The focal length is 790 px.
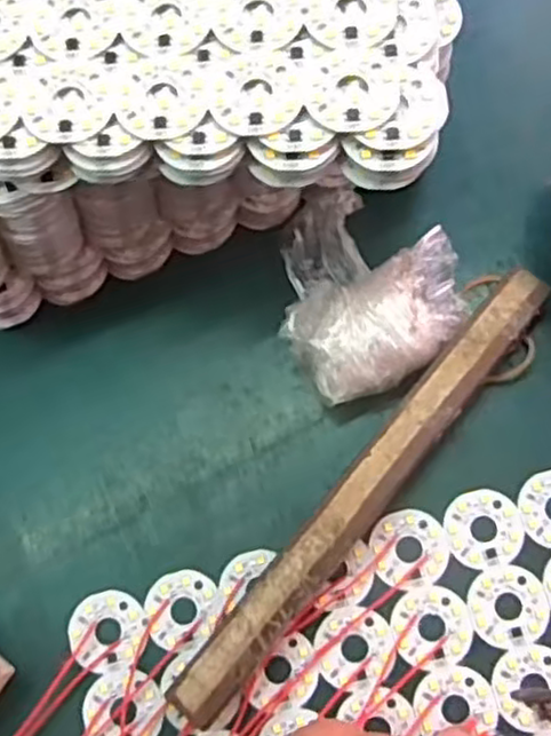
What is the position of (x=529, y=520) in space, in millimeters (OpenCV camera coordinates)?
(101, 61, 307)

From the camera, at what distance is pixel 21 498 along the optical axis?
332 mm

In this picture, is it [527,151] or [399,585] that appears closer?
[399,585]

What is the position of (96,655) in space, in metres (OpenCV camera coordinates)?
(-0.070, 0.113, 0.309)

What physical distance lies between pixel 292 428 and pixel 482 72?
0.190 metres

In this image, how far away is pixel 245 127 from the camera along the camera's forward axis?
0.258 metres

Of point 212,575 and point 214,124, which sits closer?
point 214,124

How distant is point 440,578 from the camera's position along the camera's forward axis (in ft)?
0.999

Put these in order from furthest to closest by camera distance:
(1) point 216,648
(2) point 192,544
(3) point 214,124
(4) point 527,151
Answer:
(4) point 527,151 → (2) point 192,544 → (1) point 216,648 → (3) point 214,124

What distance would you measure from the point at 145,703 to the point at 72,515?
0.080 meters

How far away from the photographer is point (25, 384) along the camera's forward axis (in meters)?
0.348

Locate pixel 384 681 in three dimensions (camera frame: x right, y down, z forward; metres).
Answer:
(0.042, 0.120, 0.294)

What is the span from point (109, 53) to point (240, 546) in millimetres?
186

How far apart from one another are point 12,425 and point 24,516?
0.039 m

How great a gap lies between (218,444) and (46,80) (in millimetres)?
148

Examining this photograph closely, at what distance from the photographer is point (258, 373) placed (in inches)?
13.32

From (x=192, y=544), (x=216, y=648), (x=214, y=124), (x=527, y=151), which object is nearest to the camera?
(x=214, y=124)

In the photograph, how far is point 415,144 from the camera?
10.01 inches

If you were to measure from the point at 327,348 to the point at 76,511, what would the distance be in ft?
0.407

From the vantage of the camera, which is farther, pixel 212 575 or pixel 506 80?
pixel 506 80

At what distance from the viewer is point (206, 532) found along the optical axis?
1.050 feet

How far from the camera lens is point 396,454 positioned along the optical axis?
0.304 m

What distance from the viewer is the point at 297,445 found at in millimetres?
328
